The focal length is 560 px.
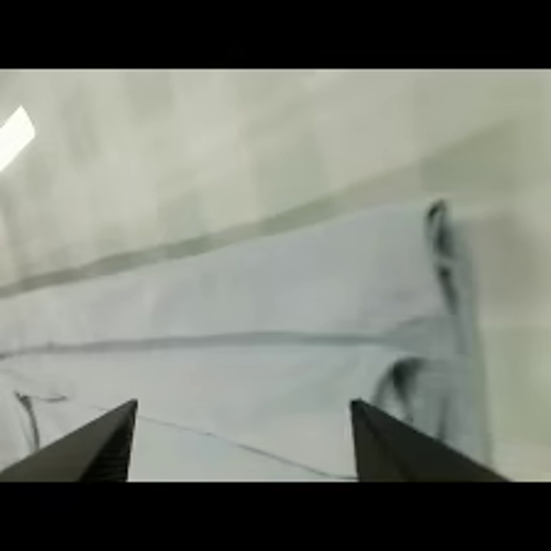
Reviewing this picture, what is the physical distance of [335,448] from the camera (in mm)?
262

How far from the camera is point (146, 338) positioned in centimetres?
35.5

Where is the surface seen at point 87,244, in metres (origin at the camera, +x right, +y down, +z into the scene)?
(-0.101, -0.041, 0.375)

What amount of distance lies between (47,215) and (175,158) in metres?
0.16

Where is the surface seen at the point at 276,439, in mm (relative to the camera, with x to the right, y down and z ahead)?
(19, 69, 291)

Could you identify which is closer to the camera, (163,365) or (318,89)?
(318,89)

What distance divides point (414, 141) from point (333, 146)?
33mm

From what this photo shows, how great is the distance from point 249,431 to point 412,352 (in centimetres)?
12.0

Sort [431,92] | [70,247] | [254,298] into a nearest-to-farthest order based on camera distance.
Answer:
[431,92] → [254,298] → [70,247]

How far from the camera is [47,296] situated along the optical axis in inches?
17.51

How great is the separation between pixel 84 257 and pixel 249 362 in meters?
0.16

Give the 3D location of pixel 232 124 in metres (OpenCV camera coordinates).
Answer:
(-0.003, -0.080, 0.247)

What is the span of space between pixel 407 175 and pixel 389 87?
0.03 metres

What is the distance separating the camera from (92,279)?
38.4 centimetres

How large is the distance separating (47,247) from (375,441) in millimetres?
321

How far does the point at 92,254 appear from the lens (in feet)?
1.23

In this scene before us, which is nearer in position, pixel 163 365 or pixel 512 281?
pixel 512 281

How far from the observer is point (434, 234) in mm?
193

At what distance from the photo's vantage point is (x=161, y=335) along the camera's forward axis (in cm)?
34.1

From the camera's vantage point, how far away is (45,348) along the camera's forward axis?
0.48 meters

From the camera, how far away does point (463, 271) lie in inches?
7.48

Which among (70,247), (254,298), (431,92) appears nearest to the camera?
(431,92)
